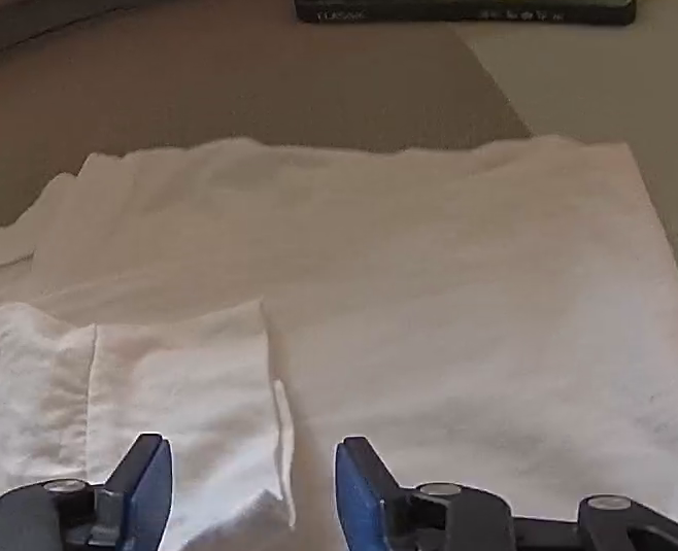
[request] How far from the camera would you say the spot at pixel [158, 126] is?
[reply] about 31.5 cm
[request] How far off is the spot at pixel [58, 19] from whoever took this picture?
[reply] about 39.7 cm
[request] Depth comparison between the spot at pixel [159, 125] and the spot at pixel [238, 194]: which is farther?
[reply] the spot at pixel [159, 125]
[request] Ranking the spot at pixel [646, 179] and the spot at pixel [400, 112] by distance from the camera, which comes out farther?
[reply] the spot at pixel [400, 112]
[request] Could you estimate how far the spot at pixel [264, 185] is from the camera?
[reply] about 26.1 cm
